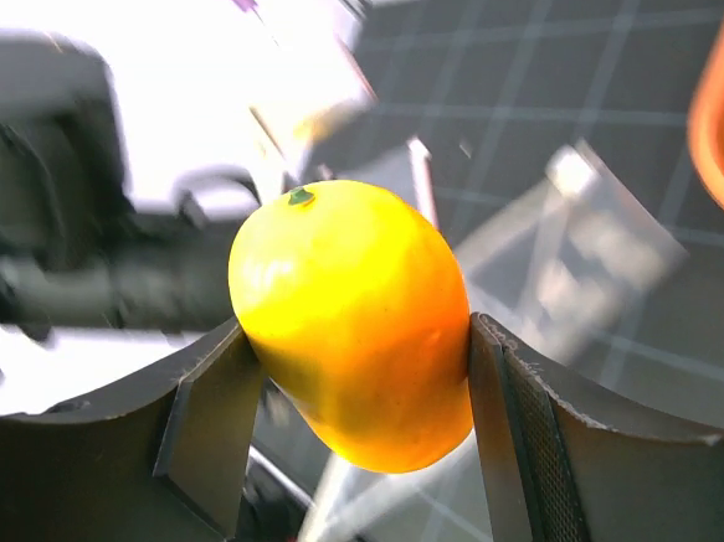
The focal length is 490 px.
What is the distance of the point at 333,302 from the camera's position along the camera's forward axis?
0.363 ft

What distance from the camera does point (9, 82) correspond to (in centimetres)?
14.4

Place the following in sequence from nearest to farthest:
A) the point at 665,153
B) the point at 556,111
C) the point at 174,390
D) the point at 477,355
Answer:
the point at 174,390 < the point at 477,355 < the point at 665,153 < the point at 556,111

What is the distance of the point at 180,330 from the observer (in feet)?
0.672

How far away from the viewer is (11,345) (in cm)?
63.4

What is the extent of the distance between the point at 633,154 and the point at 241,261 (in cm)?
46.0

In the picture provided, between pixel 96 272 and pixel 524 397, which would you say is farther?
pixel 96 272

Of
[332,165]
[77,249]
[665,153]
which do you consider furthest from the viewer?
[332,165]

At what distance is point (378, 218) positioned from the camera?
118 millimetres

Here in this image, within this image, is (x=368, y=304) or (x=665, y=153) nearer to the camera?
(x=368, y=304)

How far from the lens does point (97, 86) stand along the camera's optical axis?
152 mm

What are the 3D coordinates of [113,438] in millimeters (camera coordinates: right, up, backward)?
(-32, -22, -64)

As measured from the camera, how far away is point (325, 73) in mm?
176

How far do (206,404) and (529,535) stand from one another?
2.63 inches

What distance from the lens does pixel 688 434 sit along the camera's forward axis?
61mm

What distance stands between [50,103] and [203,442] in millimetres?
113

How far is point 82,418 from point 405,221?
0.267 ft

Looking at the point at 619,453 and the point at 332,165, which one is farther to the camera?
the point at 332,165

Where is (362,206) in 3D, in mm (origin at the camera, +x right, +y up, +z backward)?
(0, 16, -118)

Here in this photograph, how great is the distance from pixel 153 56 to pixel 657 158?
616mm

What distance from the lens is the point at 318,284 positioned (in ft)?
0.360

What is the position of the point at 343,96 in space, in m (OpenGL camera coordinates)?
(-0.007, 0.065, -0.179)

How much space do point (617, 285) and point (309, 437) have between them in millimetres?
403
